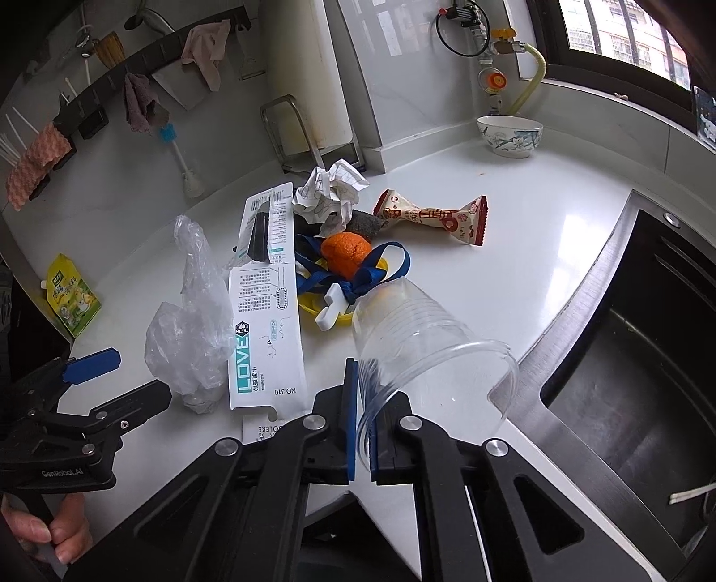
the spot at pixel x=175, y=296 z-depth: 32 centimetres
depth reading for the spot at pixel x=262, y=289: 19 centimetres
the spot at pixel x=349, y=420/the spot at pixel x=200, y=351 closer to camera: the spot at pixel x=349, y=420
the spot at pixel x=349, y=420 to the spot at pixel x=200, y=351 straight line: 12 centimetres
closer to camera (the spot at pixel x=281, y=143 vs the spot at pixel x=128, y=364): the spot at pixel x=128, y=364
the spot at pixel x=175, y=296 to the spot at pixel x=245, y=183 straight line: 32 centimetres
